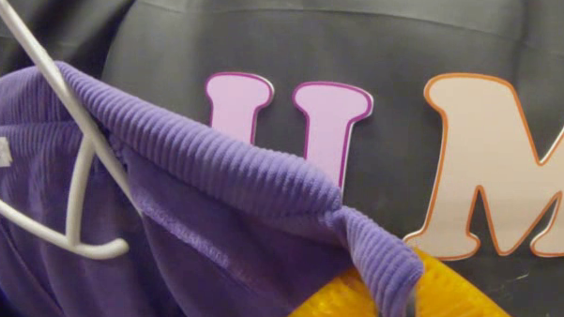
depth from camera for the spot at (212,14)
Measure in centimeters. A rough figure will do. 53
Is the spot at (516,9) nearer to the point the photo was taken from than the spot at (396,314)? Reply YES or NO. NO
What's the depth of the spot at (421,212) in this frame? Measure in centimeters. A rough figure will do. 34
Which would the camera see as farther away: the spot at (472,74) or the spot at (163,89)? spot at (163,89)
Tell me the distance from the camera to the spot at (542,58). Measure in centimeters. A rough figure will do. 28
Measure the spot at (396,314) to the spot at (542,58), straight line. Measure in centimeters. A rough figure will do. 44
